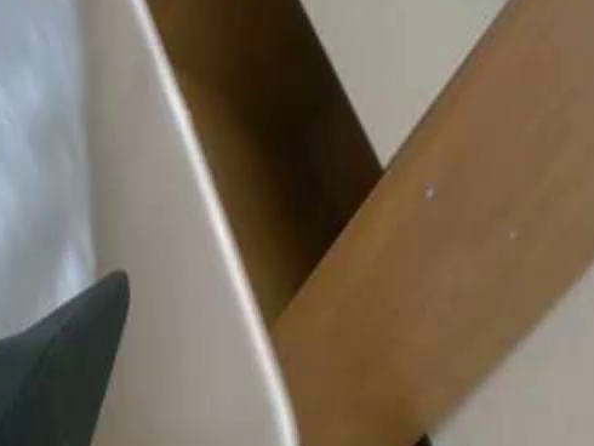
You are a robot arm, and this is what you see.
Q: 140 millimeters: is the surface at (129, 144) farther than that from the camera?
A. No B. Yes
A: B.
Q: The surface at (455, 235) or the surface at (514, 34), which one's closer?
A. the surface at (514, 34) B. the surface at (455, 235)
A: A.
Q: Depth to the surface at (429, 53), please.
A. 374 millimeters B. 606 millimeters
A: A.
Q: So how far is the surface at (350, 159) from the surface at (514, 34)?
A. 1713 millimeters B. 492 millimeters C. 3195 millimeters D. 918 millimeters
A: B.
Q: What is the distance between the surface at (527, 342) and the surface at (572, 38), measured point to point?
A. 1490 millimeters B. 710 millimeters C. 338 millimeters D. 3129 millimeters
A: C.
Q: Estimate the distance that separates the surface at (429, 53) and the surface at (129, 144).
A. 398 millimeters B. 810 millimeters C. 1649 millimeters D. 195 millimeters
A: D.
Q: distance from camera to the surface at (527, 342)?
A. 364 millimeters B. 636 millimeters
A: B.
